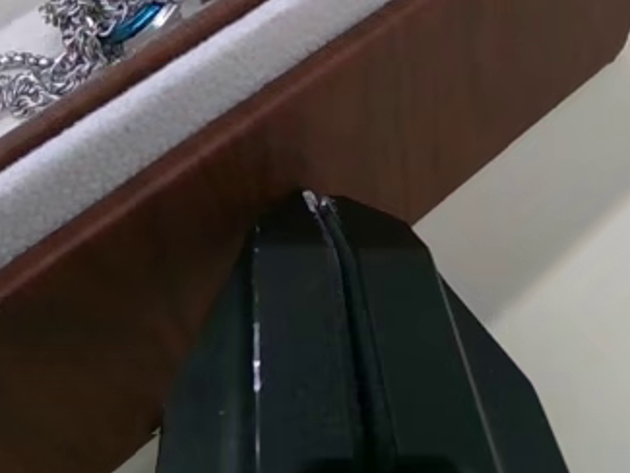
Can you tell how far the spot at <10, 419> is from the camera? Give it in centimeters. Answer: In this image, the depth of the spot at <10, 419> is roughly 8.9 cm.
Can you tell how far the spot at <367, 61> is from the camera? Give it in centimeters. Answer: In this image, the depth of the spot at <367, 61> is roughly 9.3 cm.
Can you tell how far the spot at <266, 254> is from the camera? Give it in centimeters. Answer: In this image, the depth of the spot at <266, 254> is roughly 7.9 cm.
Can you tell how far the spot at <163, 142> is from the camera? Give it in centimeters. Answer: In this image, the depth of the spot at <163, 142> is roughly 8.2 cm.
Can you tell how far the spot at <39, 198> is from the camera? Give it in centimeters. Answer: In this image, the depth of the spot at <39, 198> is roughly 7.6 cm.
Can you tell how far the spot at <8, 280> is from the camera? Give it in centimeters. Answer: In this image, the depth of the spot at <8, 280> is roughly 7.7 cm.
